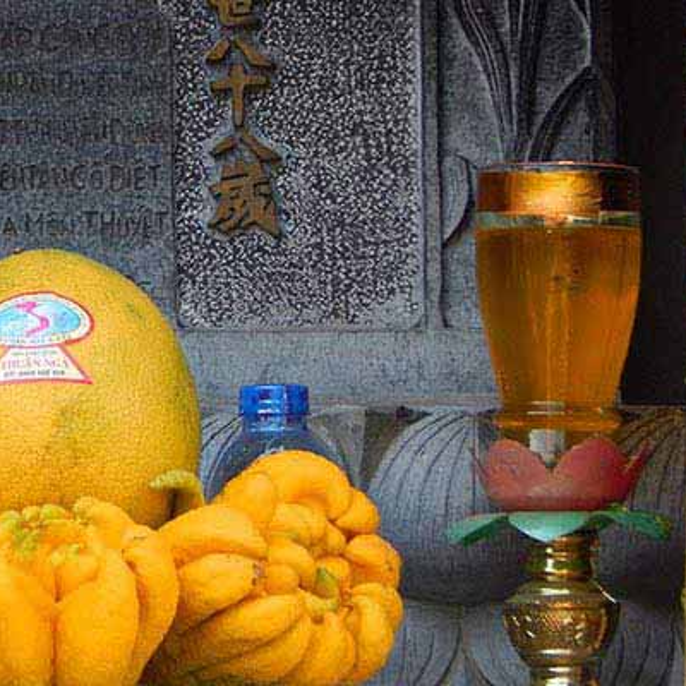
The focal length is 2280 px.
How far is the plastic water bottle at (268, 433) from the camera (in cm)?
385.7
